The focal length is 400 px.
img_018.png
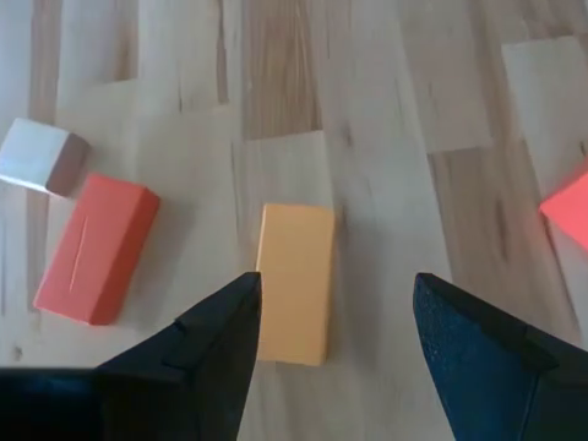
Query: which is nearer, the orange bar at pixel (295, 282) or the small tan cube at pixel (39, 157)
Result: The orange bar
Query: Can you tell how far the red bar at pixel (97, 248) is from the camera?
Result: About 16.8 cm
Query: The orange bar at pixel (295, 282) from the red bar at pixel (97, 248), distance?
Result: About 8.5 cm
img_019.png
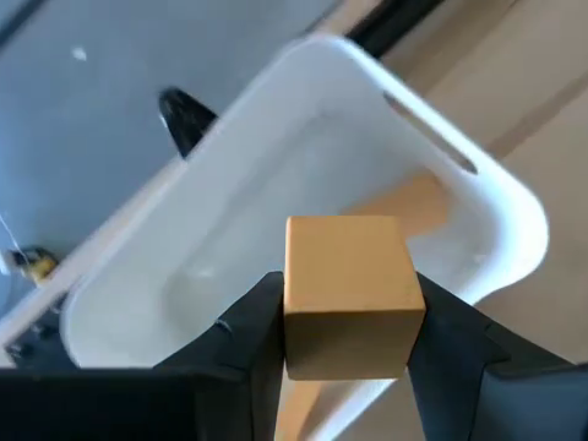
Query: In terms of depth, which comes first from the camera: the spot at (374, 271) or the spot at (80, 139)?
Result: The spot at (374, 271)
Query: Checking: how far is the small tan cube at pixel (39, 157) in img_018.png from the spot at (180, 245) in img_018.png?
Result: About 7.8 cm
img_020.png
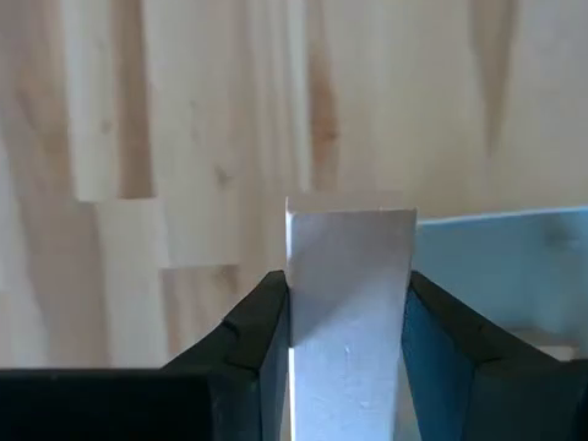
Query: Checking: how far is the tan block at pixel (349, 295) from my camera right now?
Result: About 9.4 cm
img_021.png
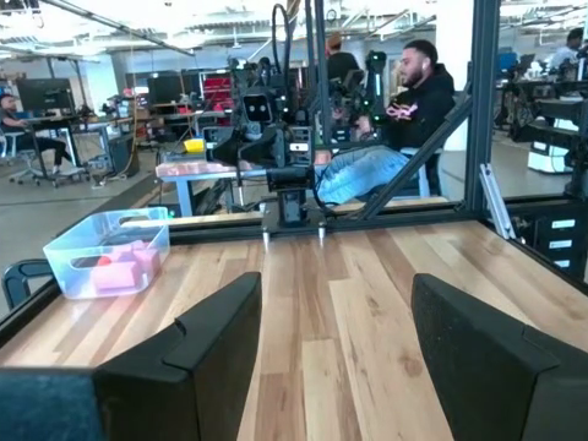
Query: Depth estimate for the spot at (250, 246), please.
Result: About 74.6 cm
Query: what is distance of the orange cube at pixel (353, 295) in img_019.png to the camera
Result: About 8.6 cm
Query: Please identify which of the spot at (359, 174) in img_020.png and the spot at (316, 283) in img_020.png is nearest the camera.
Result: The spot at (316, 283) in img_020.png
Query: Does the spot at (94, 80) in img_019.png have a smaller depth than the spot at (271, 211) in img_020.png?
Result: No
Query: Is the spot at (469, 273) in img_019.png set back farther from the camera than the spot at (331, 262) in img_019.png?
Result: Yes
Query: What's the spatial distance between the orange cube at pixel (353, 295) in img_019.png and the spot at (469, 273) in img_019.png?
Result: About 16.6 cm
